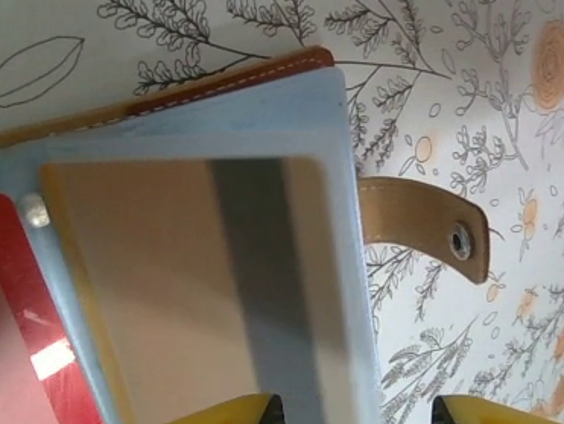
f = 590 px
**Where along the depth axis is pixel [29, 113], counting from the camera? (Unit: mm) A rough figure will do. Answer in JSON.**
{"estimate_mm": 113}

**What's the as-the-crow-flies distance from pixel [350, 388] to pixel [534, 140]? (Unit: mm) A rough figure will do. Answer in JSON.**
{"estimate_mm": 188}

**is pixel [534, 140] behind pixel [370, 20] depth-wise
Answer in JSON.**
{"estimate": true}

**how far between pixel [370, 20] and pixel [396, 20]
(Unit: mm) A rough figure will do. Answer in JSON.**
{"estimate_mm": 12}

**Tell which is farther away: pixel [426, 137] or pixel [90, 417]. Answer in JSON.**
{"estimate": "pixel [426, 137]"}

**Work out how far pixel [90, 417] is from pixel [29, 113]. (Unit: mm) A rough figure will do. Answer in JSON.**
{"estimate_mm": 59}

